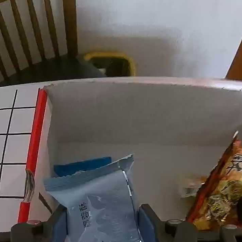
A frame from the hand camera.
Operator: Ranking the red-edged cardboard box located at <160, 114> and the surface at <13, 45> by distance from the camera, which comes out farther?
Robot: The surface at <13, 45> is farther.
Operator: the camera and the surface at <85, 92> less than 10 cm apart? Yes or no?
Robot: No.
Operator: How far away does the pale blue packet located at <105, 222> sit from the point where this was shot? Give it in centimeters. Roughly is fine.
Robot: Close to 13 cm.
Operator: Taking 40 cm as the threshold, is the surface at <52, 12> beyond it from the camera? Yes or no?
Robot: Yes.
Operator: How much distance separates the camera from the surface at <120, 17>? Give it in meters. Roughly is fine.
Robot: The depth is 1.02 m.
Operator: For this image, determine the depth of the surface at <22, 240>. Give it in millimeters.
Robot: Around 77 mm.
